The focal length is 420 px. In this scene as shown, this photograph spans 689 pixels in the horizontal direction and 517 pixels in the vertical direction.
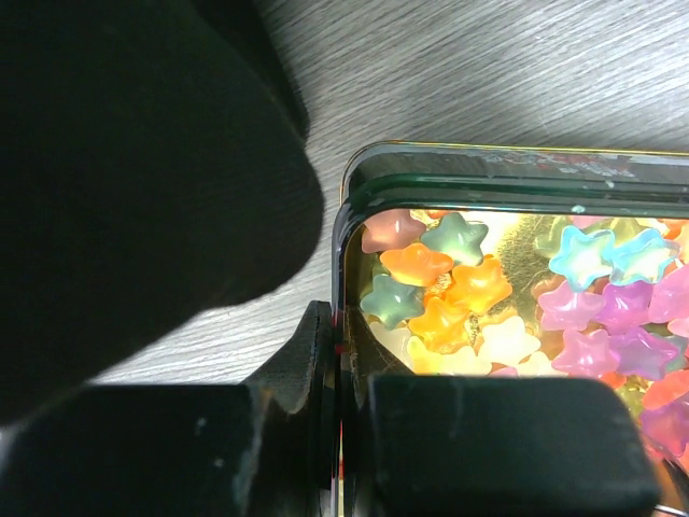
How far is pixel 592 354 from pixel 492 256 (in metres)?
0.059

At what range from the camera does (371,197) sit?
118mm

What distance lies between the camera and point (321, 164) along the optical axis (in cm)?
20.3

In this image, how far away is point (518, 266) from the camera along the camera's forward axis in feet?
0.509

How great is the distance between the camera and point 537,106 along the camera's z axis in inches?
6.55

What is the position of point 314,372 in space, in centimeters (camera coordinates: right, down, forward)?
(-0.6, 2.2, 8.4)

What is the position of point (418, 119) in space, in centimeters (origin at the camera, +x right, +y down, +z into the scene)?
(3.1, -6.1, 18.2)

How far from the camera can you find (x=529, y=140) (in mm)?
171

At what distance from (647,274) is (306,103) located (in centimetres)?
15.6

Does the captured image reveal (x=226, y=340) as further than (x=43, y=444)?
Yes

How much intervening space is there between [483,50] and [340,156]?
7.4cm

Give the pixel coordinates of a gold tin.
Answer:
(347, 206)

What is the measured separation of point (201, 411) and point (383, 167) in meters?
0.103

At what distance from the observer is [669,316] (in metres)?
0.159

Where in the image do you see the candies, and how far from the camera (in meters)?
[441,292], 0.161 meters

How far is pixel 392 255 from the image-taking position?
15.2 centimetres

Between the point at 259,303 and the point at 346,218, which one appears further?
the point at 259,303

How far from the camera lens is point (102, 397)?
0.108ft

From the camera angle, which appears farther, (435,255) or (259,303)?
(259,303)
